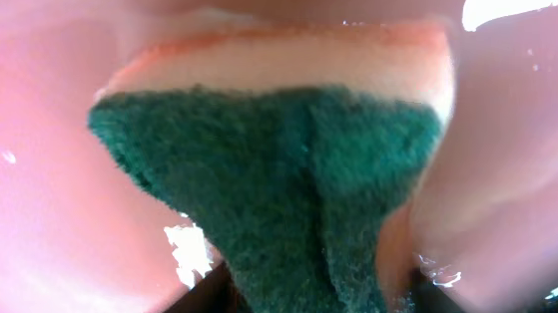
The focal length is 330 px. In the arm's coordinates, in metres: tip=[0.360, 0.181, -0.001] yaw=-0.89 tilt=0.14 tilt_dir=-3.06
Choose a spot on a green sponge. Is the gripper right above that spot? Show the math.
Green sponge: at (288, 165)
Where the gripper would land: (314, 271)
Offset right in the picture ≈ -0.003 m
Offset up in the picture ≈ 0.047 m
Picture right, in the arm's axes = (cos(yaw), sin(yaw)) = (cos(-0.89), sin(-0.89)) = (0.629, -0.777)
Picture up, in the arm's axes = (-sin(yaw), cos(yaw)) = (0.777, 0.629)
Move = offset right × picture right + offset up × picture up = -0.003 × (0.629, -0.777) + 0.047 × (0.777, 0.629) = (0.035, 0.032) m
Goal = tip + move = (0.360, 0.181) + (0.035, 0.032) = (0.395, 0.213) m
Length of the move = √(0.035² + 0.032²) = 0.047 m
Lined up (within 0.02 m)? 0.047 ≥ 0.02, so no
